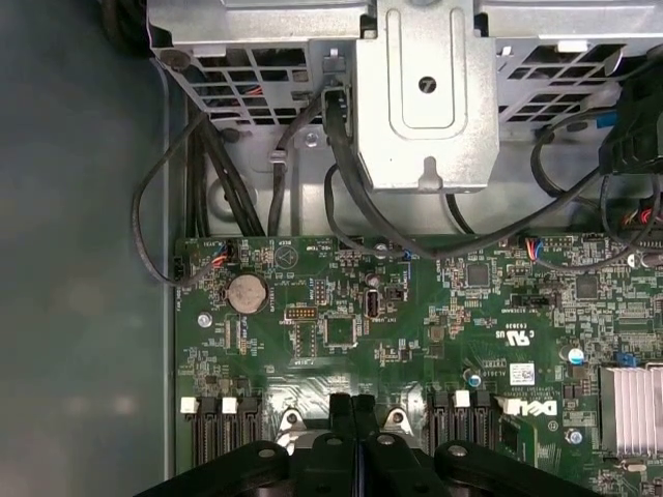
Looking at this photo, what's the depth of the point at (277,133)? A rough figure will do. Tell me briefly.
Around 24 centimeters.

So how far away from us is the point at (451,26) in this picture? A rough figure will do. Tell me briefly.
Depth: 14 centimeters.

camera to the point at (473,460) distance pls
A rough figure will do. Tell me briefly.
Depth: 10 centimeters.

